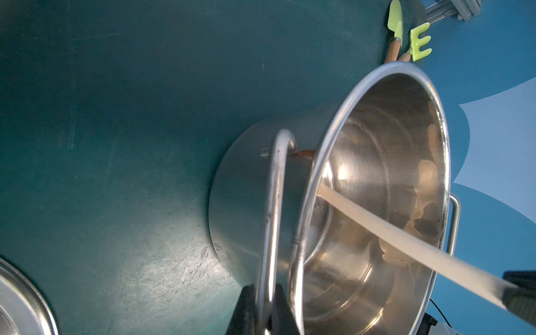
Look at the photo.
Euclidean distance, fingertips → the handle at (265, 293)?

2.0 cm

